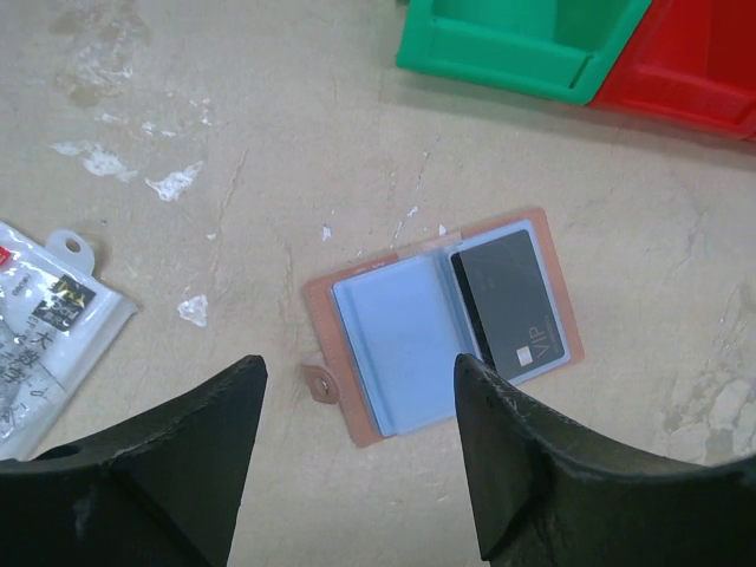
Length of the black credit card in m? Answer in JSON. -> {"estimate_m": 0.084}
Please compare the white packet and the black credit card and say which is nearer to the camera. Answer in JSON. -> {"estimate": "white packet"}
I'd like to know the distance between the white packet at (62, 318) and the black credit card at (500, 277). (in m) Answer in JSON. -> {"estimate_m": 0.242}
